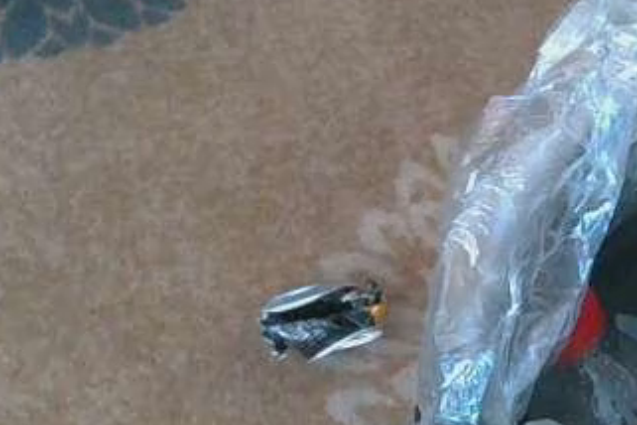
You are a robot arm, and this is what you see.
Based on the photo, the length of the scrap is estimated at 7.6 centimeters.
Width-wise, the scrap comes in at 4.3 centimeters.
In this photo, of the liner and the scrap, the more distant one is the scrap.
